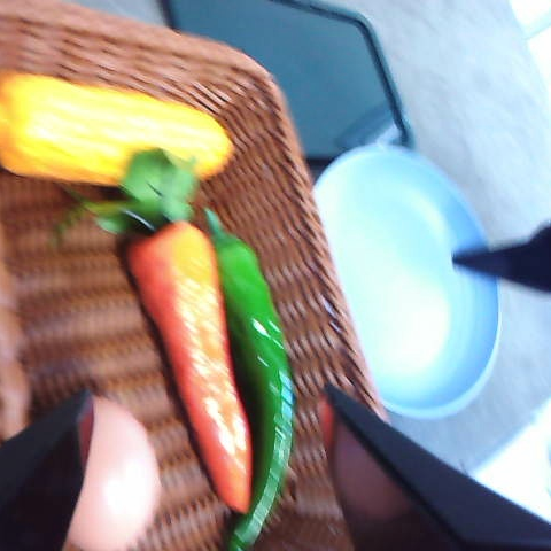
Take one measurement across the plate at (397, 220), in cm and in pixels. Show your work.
Real span ≈ 21.0 cm
Edge pixels: (376, 146), (460, 408)
Apparent span = √((460 - 376)² + (408 - 146)²) = 275 px
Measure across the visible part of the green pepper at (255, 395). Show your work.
Real span ≈ 14.1 cm
Edge pixels: (245, 243), (264, 523)
Apparent span = √((264 - 245)² + (523 - 243)²) = 281 px
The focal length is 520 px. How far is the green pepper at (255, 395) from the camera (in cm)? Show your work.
Depth = focal length · real span / apparent span = 520 · 14.1 / 281 = 26.1 cm
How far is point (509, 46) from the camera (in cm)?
81.4
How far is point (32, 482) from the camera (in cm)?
8.9
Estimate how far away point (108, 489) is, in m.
0.19
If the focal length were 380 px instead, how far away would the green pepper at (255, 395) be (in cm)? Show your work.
Depth = focal length · real span / apparent span = 380 · 14.1 / 281 = 19.1 cm
